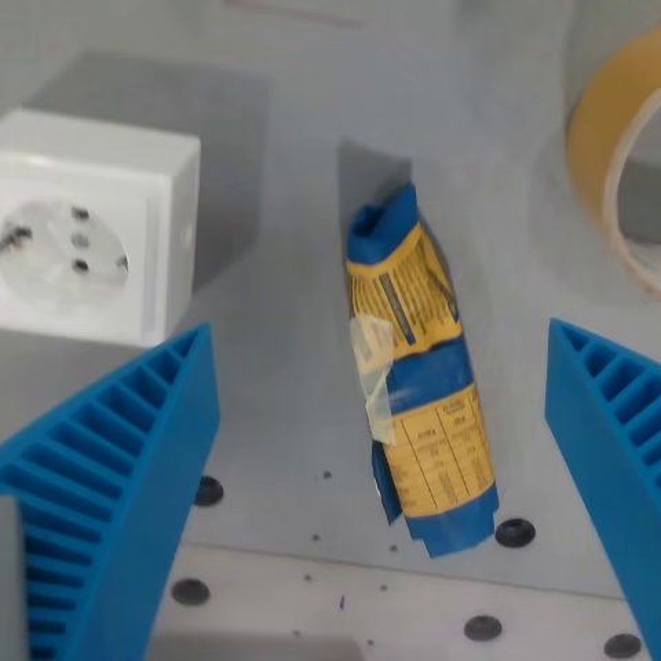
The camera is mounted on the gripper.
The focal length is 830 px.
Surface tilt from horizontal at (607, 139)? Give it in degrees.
89°.
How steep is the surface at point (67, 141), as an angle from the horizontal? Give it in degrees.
88°.
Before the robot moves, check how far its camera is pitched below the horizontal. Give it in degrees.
62°.
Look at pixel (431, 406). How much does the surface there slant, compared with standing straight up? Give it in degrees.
82°.
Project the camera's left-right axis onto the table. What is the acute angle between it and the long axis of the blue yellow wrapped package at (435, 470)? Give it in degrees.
76°.
